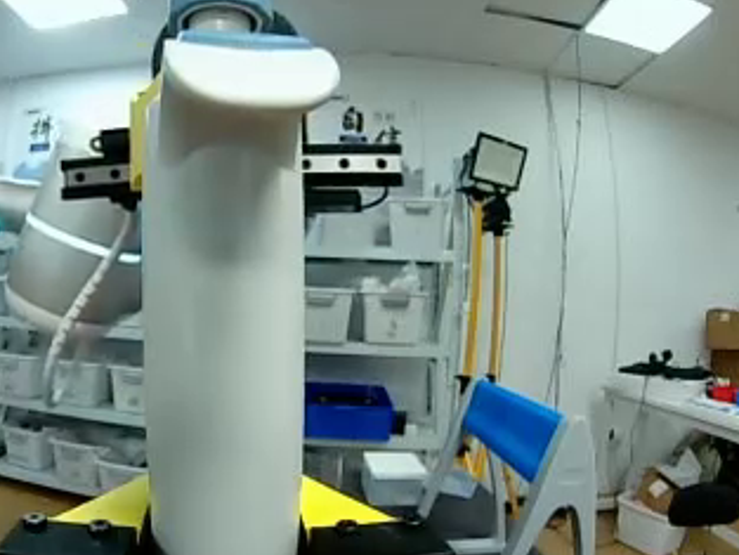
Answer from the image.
Find the depth of the point at (x=27, y=364). Give it in feet. No need to be exact. Leave out the unit.
Answer: 7
In terms of distance to the camera, which is greater: the point at (x=88, y=36) or the point at (x=570, y=102)?
Answer: point at (x=570, y=102)
How far away from the viewer does the point at (x=525, y=81) sit in feet? No need to be exact. Leave out the unit.
Answer: 10
Compute the depth of the point at (x=411, y=395) in camera coordinates. Give it in feet. No need to be exact. Leave out the unit.
Answer: 9
